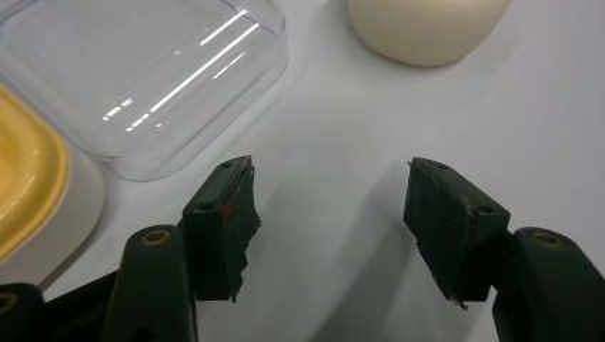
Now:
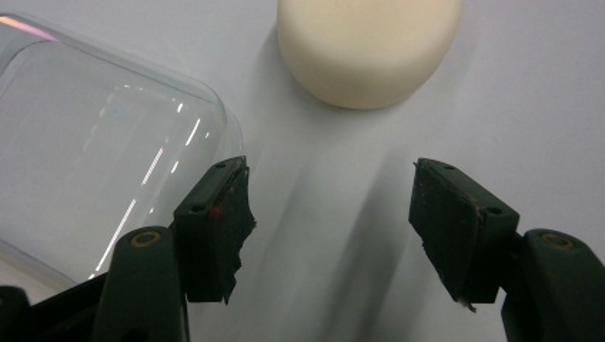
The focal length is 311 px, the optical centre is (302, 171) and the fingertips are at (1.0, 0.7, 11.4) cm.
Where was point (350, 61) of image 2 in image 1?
out of view
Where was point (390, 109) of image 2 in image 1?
[440, 69]
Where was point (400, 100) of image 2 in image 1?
[451, 61]
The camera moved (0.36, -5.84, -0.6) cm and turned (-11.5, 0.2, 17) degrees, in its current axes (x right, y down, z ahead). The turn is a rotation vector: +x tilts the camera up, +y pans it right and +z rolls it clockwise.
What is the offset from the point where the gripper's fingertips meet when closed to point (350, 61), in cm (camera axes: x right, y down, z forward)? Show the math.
In image 1: out of view, so can't triangulate
Depth ~ 9.8 cm
Right of the camera = (x - centre x) * depth / focal length = (350 - 302) * 9.8 / 311 = 1.5 cm
Down from the camera = (y - centre y) * depth / focal length = (61 - 171) * 9.8 / 311 = -3.5 cm
From the fingertips = (right, down, depth) - fingertips = (1.5, -3.5, 9.8) - (1.0, 0.7, 11.4) = (0.5, -4.2, -1.6) cm
Would closing now pinch that exact spot? no
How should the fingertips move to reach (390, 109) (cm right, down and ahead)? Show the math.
In image 1: (440, 69)
Lens distortion: small
Corrected for the turn = (440, 69) rotated by (11.5, -0.2, -17) degrees = (404, -46)
Parallax in y = -46 - 109 = -155 px
Pixels from centre = -46 - 171 = -217 px
Depth = (focal length * move down - pixels from centre * move ahead) / parallax = (311 * (-5.84) - (-217) * (-0.6)) / (-155) = (-1816.24 - 130.2) / (-155) = -1946.44 / (-155) = 12.6 cm
Right of the camera = (x - centre x) * depth / focal length = (390 - 302) * 12.6 / 311 = 3.6 cm
Down from the camera = (y - centre y) * depth / focal length = (109 - 171) * 12.6 / 311 = -2.5 cm
From the fingertips = (right, down, depth) - fingertips = (3.6, -2.5, 12.6) - (1.0, 0.7, 11.4) = (2.6, -3.2, 1.2) cm
Would closing now pinch that exact spot? no
